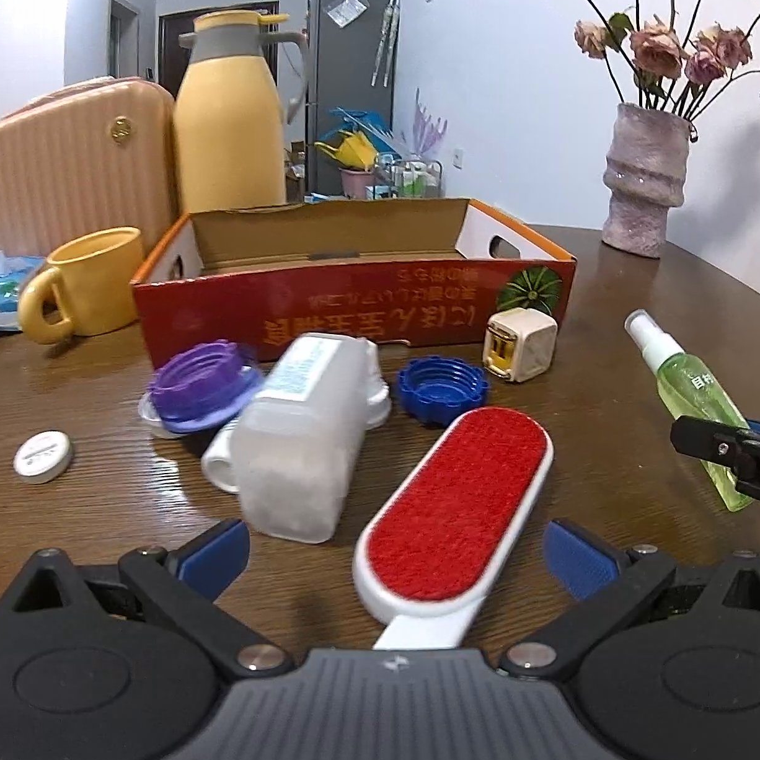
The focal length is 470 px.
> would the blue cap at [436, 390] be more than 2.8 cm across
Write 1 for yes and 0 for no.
1
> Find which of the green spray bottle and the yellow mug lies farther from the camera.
the yellow mug
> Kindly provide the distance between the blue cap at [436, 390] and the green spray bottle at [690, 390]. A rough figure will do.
15 cm
